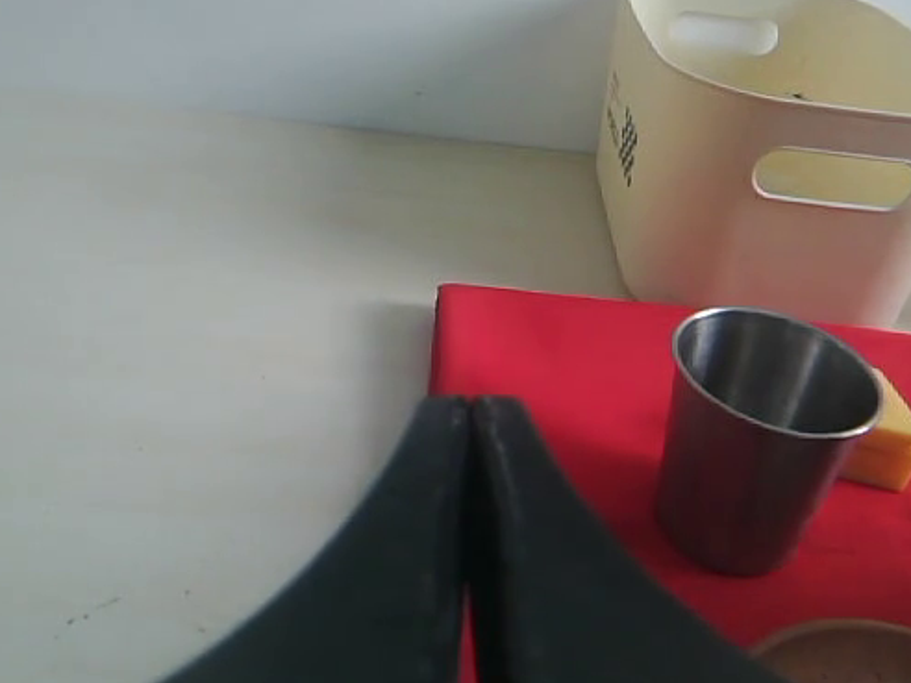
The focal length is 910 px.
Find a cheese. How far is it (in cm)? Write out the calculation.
Position in the image: (889, 441)
Edge pixels: (877, 487), (903, 398)
Apparent size = √((903 - 877)² + (487 - 398)²) = 93 px
Real size ≈ 4.0 cm
Depth = focal length · real size / apparent size = 910 · 4.0 / 93 = 39.1 cm
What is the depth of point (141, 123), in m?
0.668
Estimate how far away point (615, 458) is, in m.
0.391
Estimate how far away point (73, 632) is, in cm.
31.6
